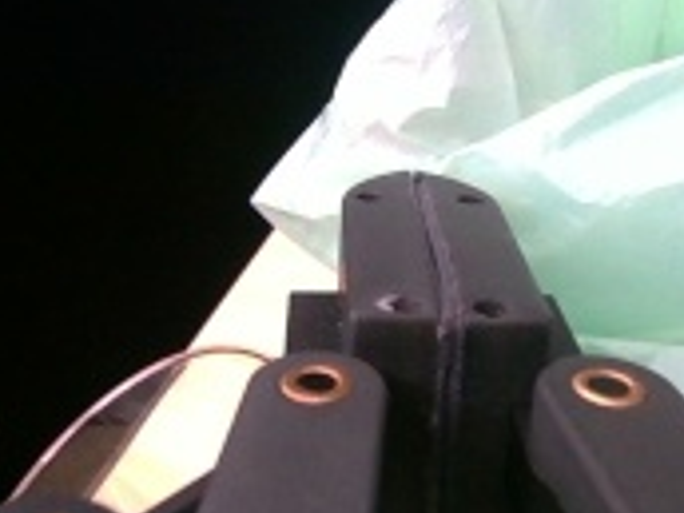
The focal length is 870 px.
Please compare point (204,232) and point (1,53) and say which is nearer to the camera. point (1,53)
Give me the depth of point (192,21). 127.8 cm
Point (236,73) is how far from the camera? 133.5 cm
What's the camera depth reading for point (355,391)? 7.2 cm
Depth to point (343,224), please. 9.7 cm
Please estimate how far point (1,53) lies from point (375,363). 115.1 cm
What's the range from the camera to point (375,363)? 8.0 cm
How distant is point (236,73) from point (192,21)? 10.7 cm
